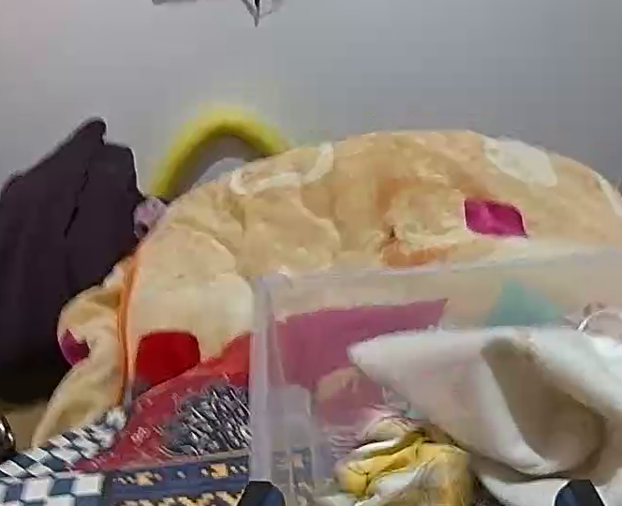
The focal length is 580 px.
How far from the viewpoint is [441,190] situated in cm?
75.3

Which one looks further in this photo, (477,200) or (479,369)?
(477,200)

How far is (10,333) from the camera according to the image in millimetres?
671

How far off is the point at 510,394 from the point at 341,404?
13.3 centimetres

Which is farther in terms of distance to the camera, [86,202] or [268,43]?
[268,43]

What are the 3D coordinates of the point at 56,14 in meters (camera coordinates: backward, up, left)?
(-1.303, 0.628, 0.675)

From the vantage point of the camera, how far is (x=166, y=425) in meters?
0.355

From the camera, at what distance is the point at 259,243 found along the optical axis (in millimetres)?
725

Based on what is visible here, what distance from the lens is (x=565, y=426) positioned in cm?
13.3

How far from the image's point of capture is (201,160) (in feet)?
4.920

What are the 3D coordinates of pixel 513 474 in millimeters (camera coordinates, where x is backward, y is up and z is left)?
(-140, -59, -54)

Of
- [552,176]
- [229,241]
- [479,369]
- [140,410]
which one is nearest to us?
[479,369]

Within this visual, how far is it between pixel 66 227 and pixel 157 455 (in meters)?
0.512

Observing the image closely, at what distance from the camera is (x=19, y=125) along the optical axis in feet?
4.591

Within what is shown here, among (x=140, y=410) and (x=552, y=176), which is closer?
(x=140, y=410)

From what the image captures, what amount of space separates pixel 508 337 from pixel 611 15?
5.618 feet

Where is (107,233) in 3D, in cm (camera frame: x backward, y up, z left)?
(-76.4, 3.4, 28.2)

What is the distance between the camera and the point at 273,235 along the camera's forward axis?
0.729 metres

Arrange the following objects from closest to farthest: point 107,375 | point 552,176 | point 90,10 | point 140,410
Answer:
point 140,410 < point 107,375 < point 552,176 < point 90,10

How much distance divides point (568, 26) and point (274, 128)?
876mm

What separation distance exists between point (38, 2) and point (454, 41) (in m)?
1.104

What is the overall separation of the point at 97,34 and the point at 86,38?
3.1cm

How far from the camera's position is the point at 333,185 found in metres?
0.766
